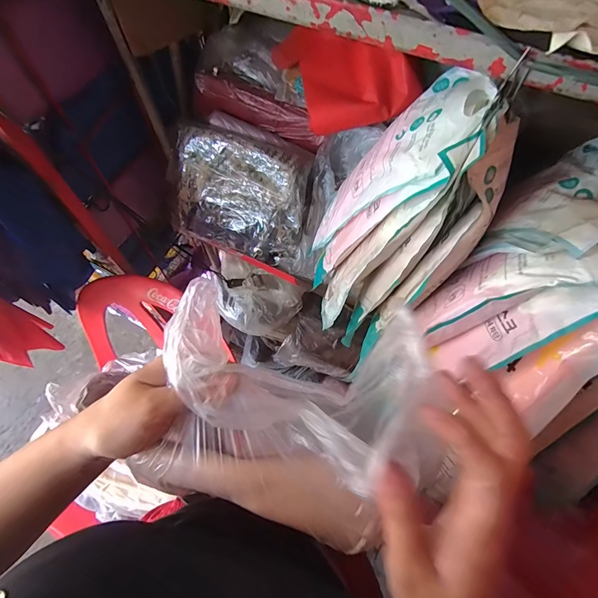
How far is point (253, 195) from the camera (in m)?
0.50
